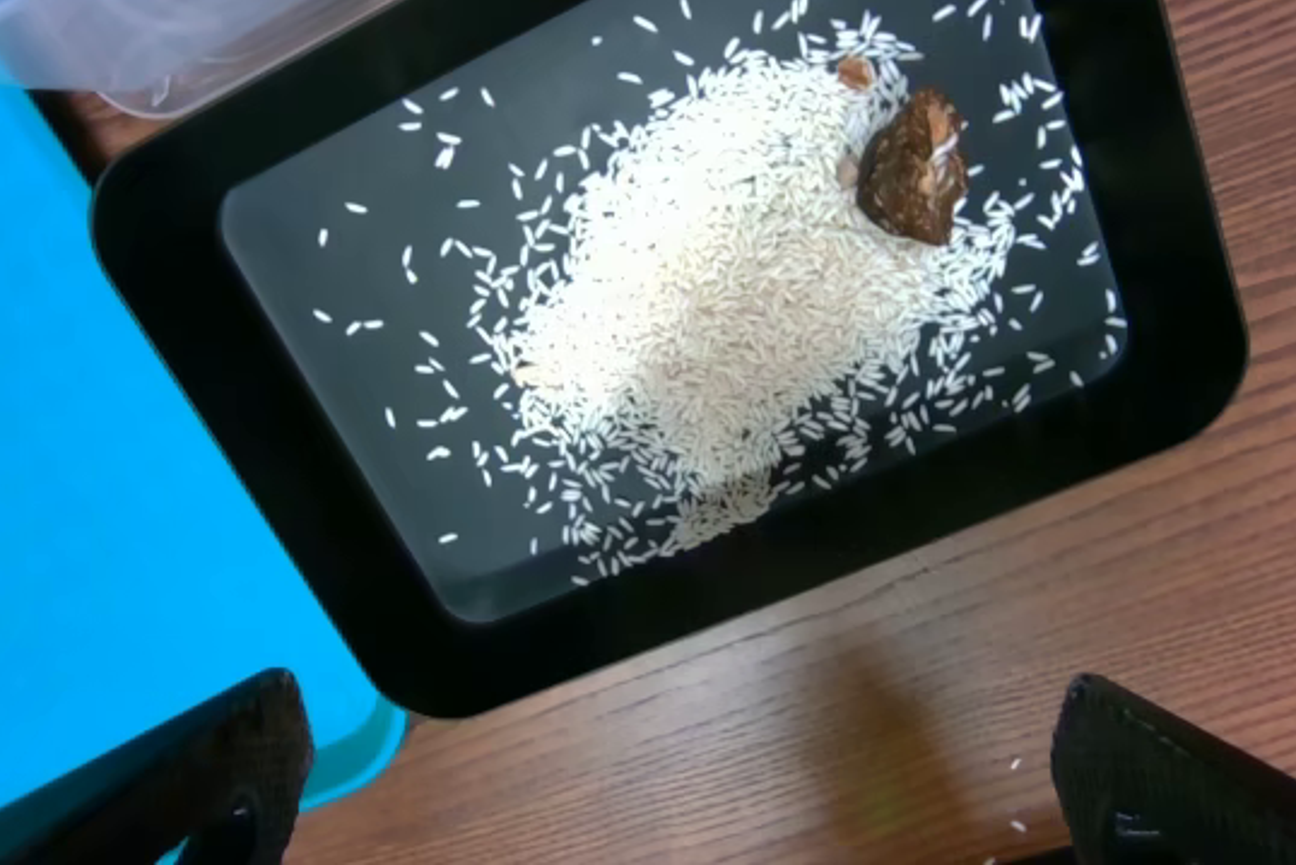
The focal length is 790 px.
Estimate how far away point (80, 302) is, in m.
0.249
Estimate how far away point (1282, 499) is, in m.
0.258
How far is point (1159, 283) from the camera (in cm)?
22.4
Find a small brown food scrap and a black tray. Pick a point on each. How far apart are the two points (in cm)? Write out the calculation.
Small brown food scrap: pixel (911, 186), depth ≈ 20.1 cm
Black tray: pixel (451, 668), depth ≈ 26.4 cm
Offset across the image ≈ 19.8 cm
Depth offset = 26.4 − 20.1 = 6.3 cm
Straight-line distance = √(offset across the image² + depth offset²) = √(19.8² + 6.3²) = 20.8 cm
